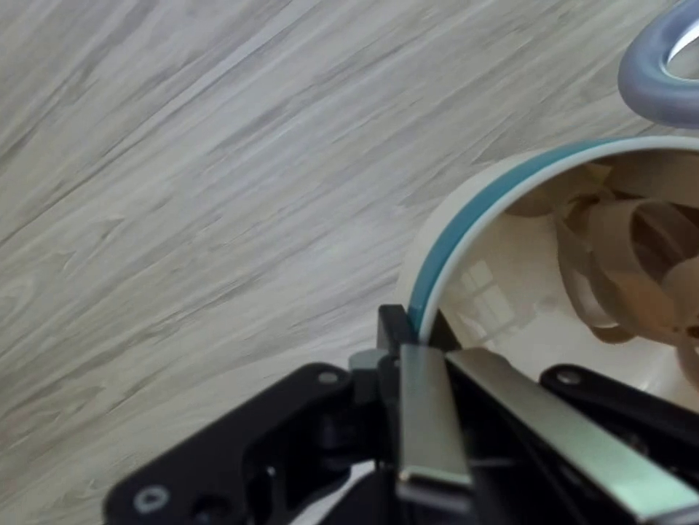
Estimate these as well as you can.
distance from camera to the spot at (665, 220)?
About 17.3 centimetres from the camera.
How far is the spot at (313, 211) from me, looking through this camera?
I'd estimate 71.3 centimetres.
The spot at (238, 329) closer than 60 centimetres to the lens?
no
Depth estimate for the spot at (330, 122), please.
Maybe 67.6 centimetres.
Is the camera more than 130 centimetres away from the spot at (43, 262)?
no
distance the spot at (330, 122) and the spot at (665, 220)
I get 54.3 centimetres.
